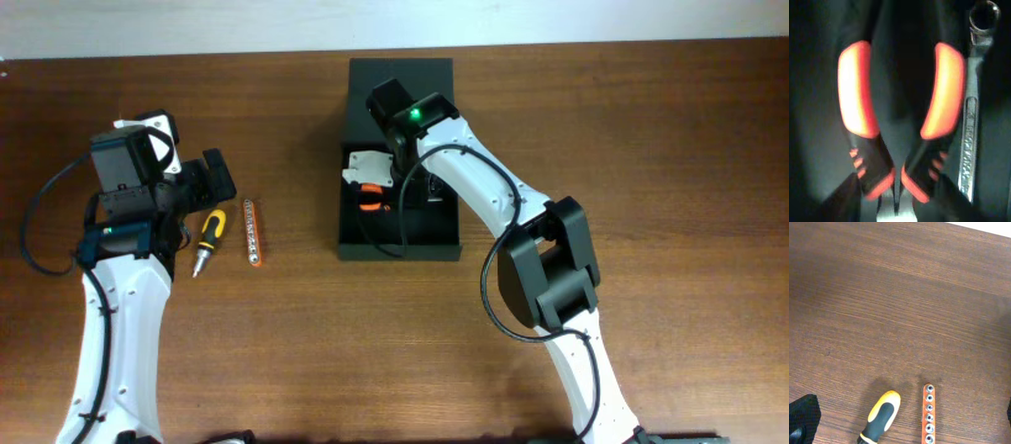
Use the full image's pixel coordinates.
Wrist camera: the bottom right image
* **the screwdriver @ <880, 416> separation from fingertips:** 17.1 centimeters
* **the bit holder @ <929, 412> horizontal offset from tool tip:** right by 1.8 centimeters
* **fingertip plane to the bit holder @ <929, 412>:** 12.0 centimeters
